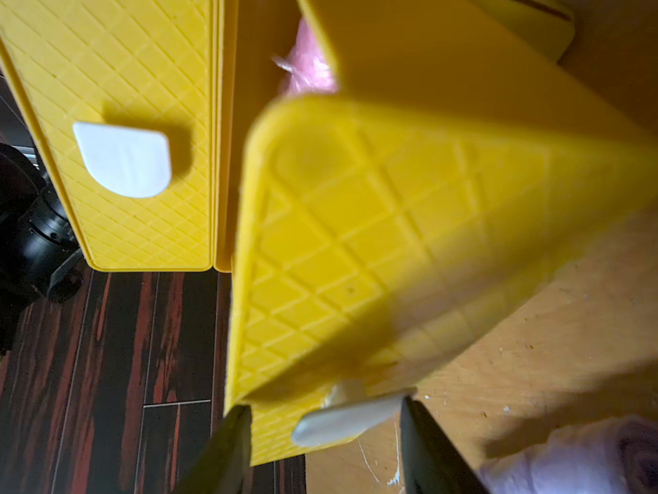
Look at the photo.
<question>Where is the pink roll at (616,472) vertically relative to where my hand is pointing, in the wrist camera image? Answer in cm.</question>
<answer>Down: 1.3 centimeters.</answer>
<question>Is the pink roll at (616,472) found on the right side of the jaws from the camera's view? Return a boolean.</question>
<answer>True</answer>
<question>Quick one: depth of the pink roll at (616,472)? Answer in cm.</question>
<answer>Roughly 9.5 centimeters.</answer>
